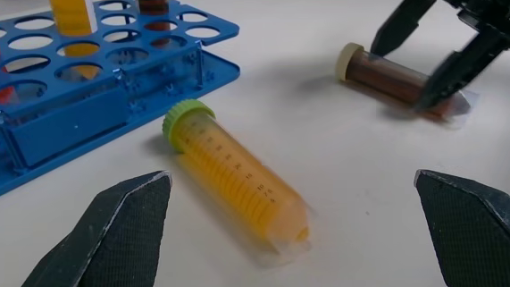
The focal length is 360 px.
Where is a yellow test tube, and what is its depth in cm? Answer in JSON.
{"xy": [268, 206], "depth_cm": 17.1}
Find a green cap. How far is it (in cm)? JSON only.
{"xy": [191, 105], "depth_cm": 22.5}
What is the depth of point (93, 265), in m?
0.06
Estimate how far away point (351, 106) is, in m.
0.29
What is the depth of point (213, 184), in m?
0.20
